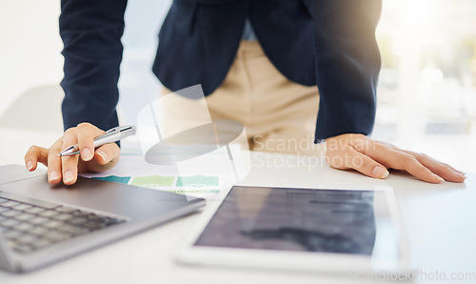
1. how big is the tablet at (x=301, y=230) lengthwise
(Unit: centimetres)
roughly 22 centimetres
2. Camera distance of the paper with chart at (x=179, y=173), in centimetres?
roughly 87 centimetres
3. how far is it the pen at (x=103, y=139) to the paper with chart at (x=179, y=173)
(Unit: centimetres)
roughly 12 centimetres
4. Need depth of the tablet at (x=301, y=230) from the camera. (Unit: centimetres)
roughly 61 centimetres
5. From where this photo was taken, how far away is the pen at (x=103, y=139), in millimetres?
roughly 853 millimetres
